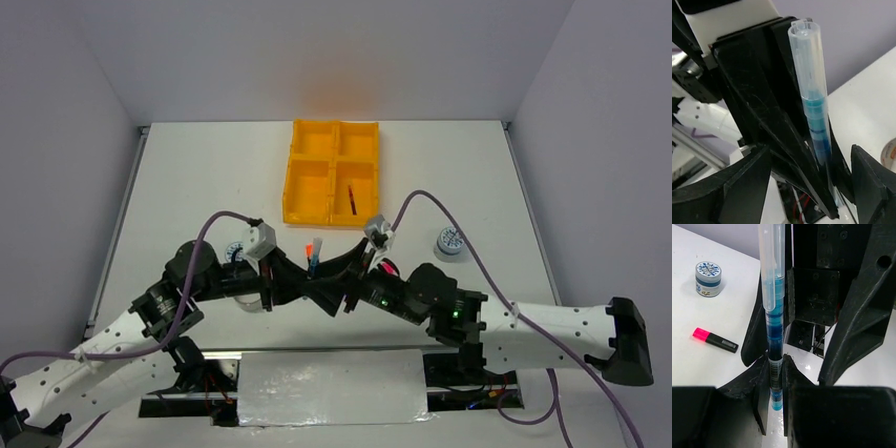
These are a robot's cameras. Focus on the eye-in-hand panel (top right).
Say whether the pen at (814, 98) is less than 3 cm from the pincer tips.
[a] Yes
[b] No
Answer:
b
